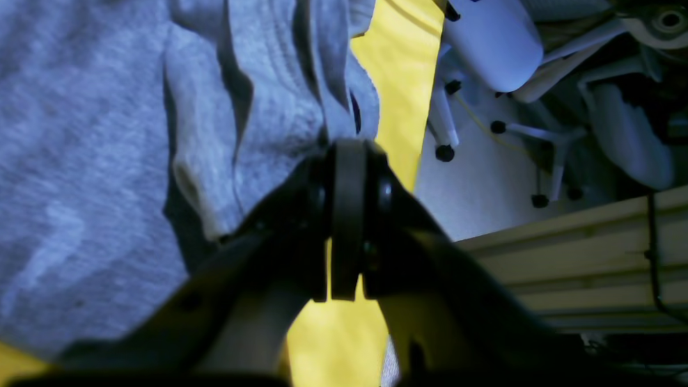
Q: camera to the pale aluminium frame rail near (x=618, y=257) distance pls
A: 98 mm
B: 209 mm
A: B: 209 mm
Q: Is the spot at (x=682, y=26) more remote from the camera than the spot at (x=584, y=258)?
A: No
B: Yes
A: B: Yes
Q: What's the depth of the spot at (x=622, y=320) in this frame?
A: 114 mm
B: 213 mm
A: B: 213 mm
Q: Camera-wise, the spot at (x=432, y=10) or the spot at (x=93, y=106), which is closer?
A: the spot at (x=93, y=106)
B: the spot at (x=432, y=10)
A: A: the spot at (x=93, y=106)
Q: How long would a straight line from the spot at (x=682, y=26) to the pale aluminium frame rail near (x=618, y=257) be?
A: 146 mm
B: 302 mm
C: 210 mm
D: 102 mm
A: C: 210 mm
Q: Say the depth of the spot at (x=590, y=39).
A: 1810 mm
B: 1181 mm
A: B: 1181 mm
Q: Please compute the straight-line distance between the spot at (x=590, y=39) and the spot at (x=622, y=320).
A: 2618 mm
B: 1276 mm
A: B: 1276 mm
Q: Please tell me the depth of the spot at (x=24, y=303) as seen from the camera.
A: 23 mm
B: 41 mm
C: 125 mm
D: 72 mm
A: C: 125 mm
